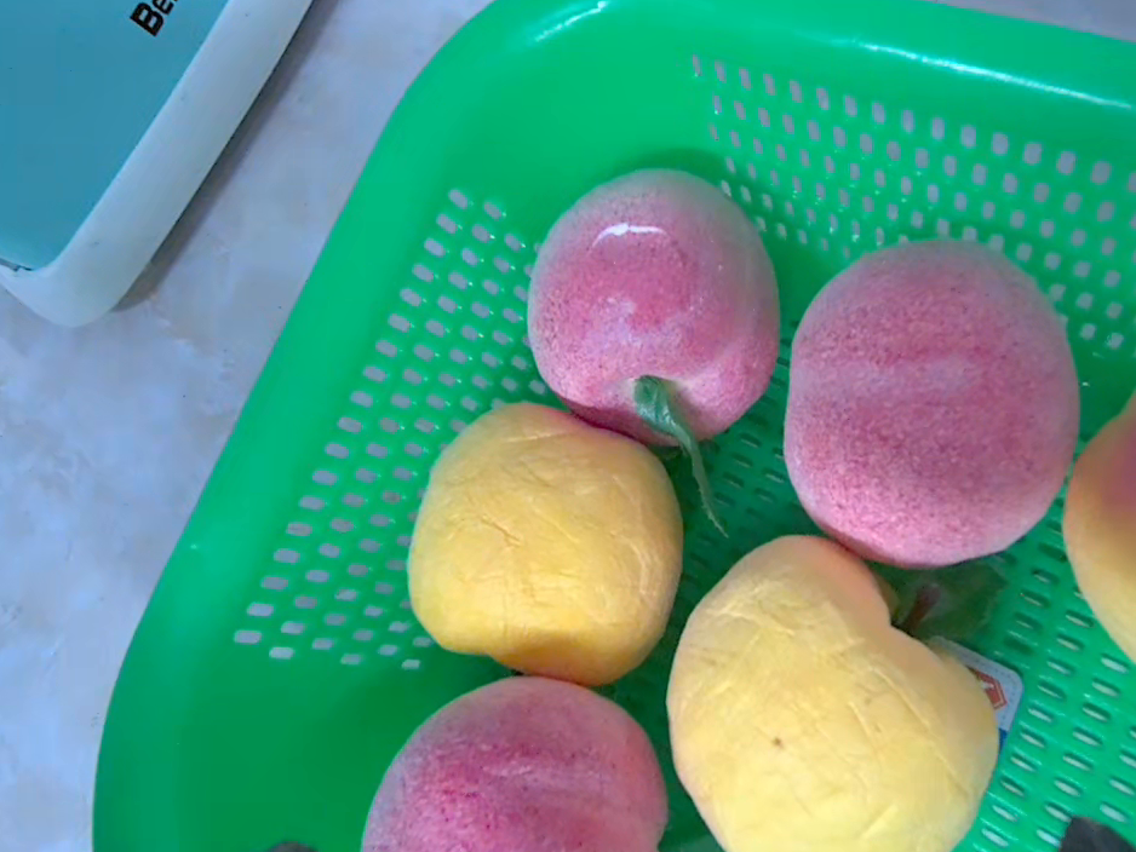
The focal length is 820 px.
Can I get the width of the pink peach at (928, 366)? No need to be exact. Reply in plain English.
Answer: About 7 centimeters, judging by the image.
What is the distance between the camera and the pink peach at (928, 366)? No need to be exact. Reply in plain English.
Answer: Estimated at 18 centimeters.
